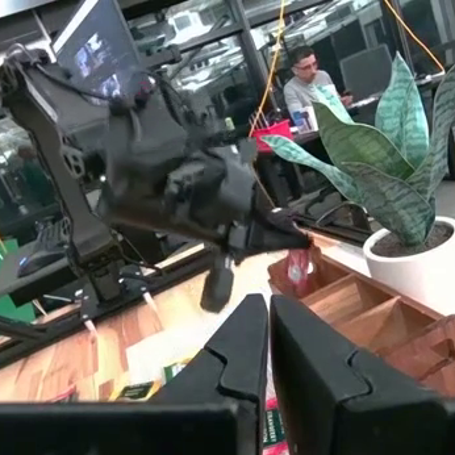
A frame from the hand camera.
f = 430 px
Question: Is the white plant pot @ x=430, y=275 left of the claw? Yes or no?
Answer: no

Question: In the photo, do the fingertips sit to the right or to the left of the brown wooden three-part tray @ x=418, y=339?
Answer: left

Question: Moving 10 cm along the pointing direction, do the gripper's fingertips undershoot the brown wooden three-part tray @ x=418, y=339? Yes or no?
Answer: yes

